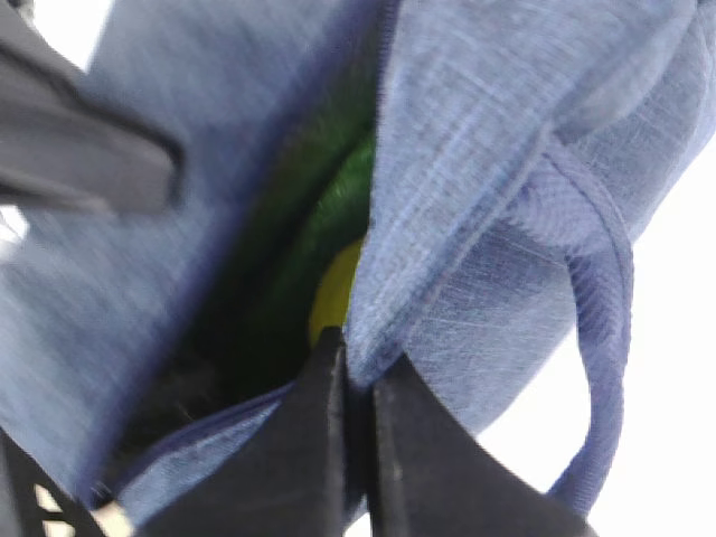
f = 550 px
Guess how far pixel (700,460) is from the lens. In mm, please. Format: JSON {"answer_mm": 243}
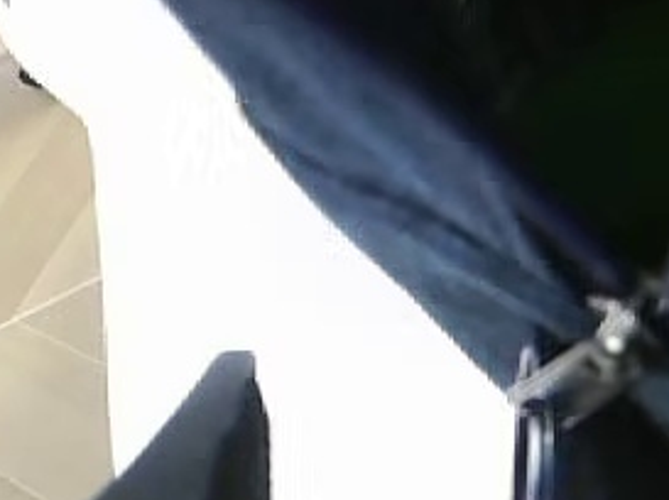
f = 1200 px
Guess how far pixel (214,121) is from the lens. In mm, please. Format: JSON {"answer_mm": 301}
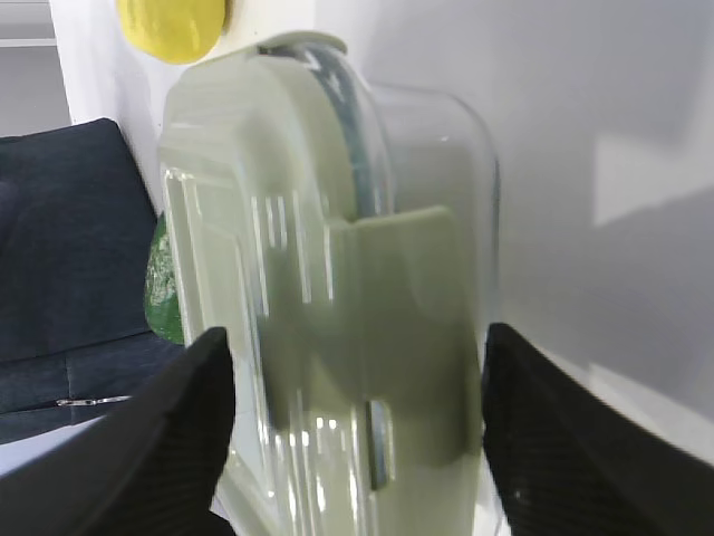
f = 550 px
Guess how far the snap clip at (413,336) is from the lens. In mm, please. Format: JSON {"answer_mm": 96}
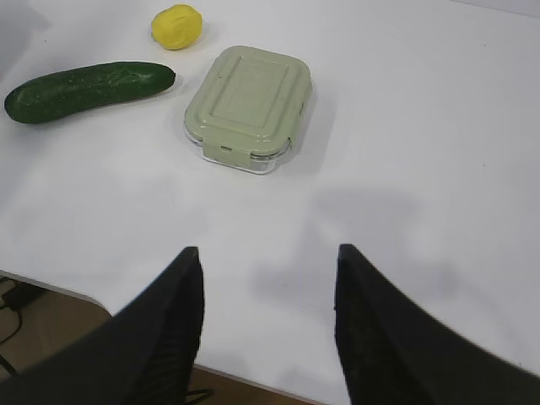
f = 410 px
Guess how far the lunch box at (251,105) is from the lens. In mm, please. Format: JSON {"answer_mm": 390}
